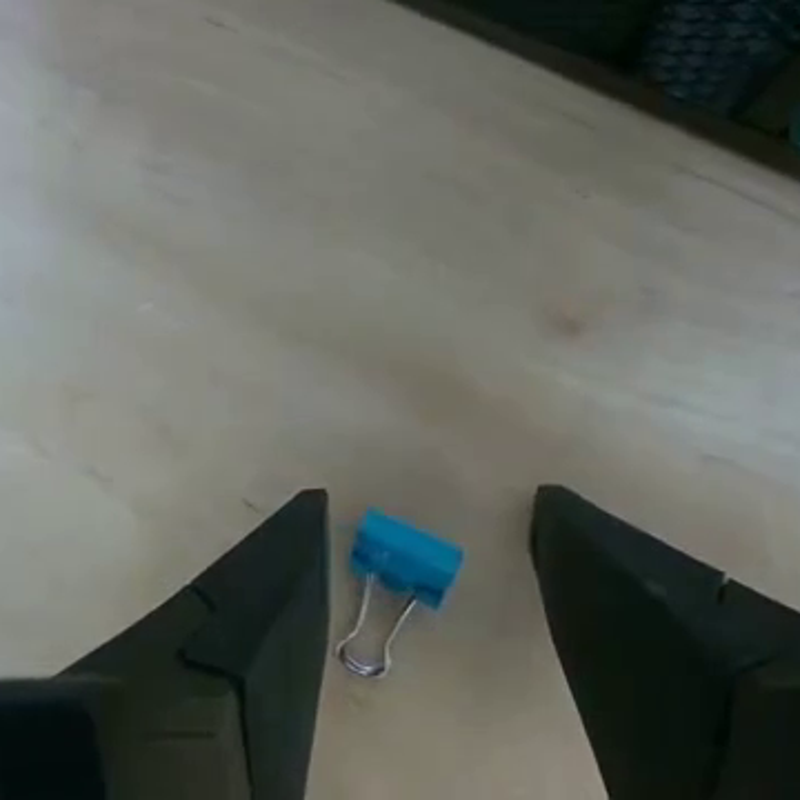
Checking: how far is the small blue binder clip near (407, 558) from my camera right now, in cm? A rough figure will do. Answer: about 10 cm
